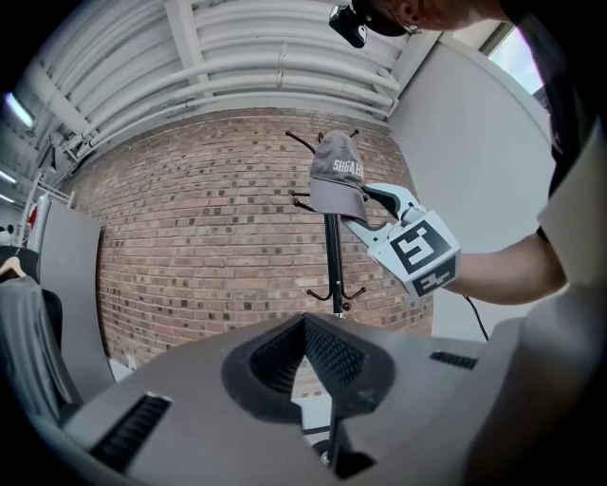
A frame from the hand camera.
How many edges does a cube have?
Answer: A cube has twelve edges.
farther from camera: the cap at (336, 176) than the spot at (300, 114)? Write 1 for yes and 0 for no.
Answer: 0
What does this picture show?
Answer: A fisheye view from a gripper shows a person reaching, with a white device bearing black square markers on the hand, toward a coat rack in front of a brick wall.
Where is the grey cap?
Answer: The grey cap is at the top of the black coat rack.
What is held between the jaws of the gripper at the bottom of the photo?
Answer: Nothing; they're empty.
